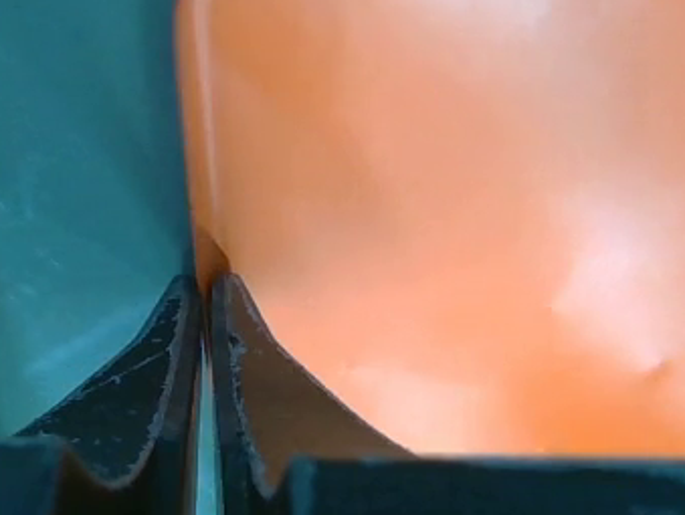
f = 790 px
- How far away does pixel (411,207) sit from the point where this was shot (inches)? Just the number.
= 5.8
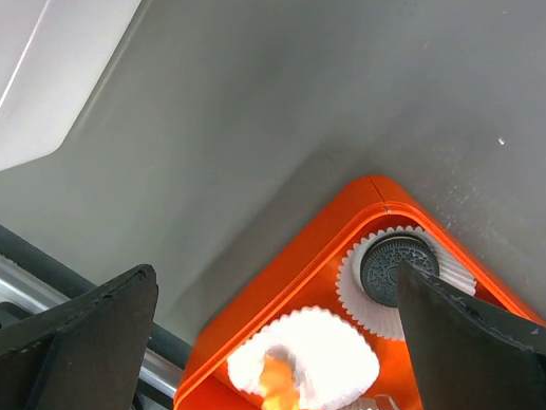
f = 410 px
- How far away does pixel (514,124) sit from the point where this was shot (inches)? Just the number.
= 8.9
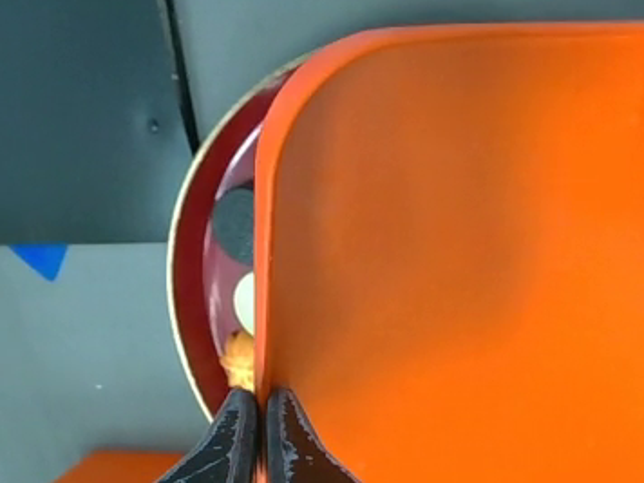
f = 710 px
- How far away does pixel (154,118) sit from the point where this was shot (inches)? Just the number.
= 16.3
